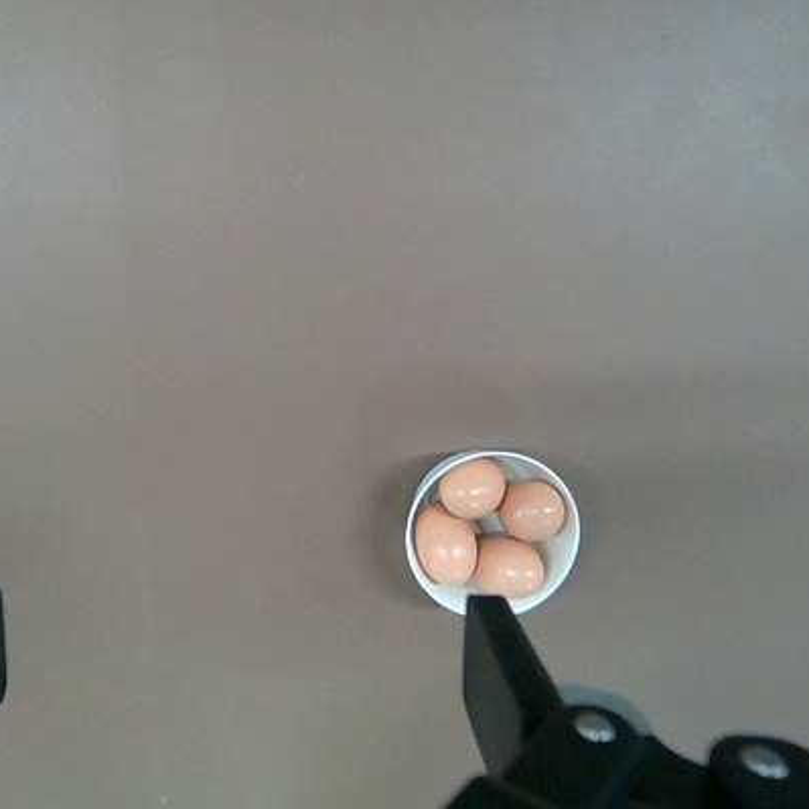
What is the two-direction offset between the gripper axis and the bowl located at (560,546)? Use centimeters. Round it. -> Shift 20 cm right and 13 cm down.
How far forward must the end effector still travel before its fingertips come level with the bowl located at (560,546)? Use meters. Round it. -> It's 0.35 m.
